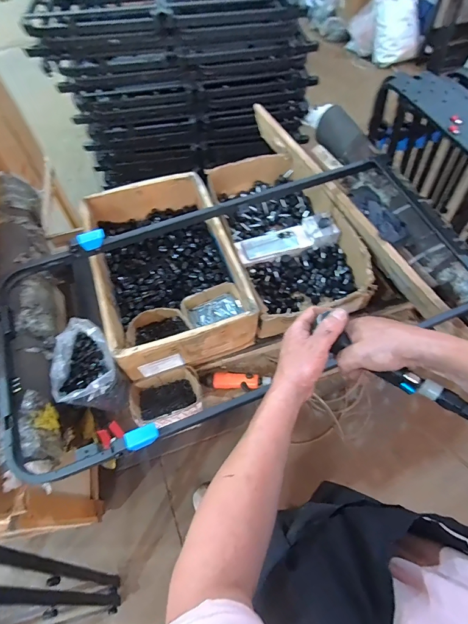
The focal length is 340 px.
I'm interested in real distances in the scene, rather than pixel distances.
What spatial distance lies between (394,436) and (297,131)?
1.518 metres

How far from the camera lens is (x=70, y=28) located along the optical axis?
1.365 metres

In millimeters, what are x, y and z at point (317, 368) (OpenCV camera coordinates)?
(112, 76, 463)

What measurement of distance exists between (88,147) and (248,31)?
0.873 meters

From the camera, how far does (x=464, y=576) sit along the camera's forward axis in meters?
0.299

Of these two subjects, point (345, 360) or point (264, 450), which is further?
point (345, 360)

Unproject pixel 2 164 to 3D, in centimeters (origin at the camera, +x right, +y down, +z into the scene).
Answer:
(-69.1, -44.0, 102.6)

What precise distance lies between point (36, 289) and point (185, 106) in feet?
3.709

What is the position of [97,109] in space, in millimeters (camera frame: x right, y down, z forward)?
(-604, -896, 1527)

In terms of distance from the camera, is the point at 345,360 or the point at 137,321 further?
the point at 137,321

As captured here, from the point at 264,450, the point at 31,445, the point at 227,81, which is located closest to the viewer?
the point at 264,450

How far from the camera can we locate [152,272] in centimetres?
101.7

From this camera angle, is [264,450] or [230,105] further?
[230,105]

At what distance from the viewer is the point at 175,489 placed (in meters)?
1.368

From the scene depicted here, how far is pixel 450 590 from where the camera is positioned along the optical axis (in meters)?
0.277

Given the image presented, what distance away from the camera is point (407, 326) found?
0.430m

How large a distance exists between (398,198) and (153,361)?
0.783m

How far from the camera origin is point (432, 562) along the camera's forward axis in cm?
32.7

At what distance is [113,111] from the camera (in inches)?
60.60

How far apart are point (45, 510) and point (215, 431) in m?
0.650

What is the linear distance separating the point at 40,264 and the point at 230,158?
3.889 ft

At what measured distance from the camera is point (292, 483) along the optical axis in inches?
55.39

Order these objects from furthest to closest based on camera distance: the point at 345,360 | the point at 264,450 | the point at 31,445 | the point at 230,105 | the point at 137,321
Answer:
1. the point at 230,105
2. the point at 137,321
3. the point at 31,445
4. the point at 345,360
5. the point at 264,450
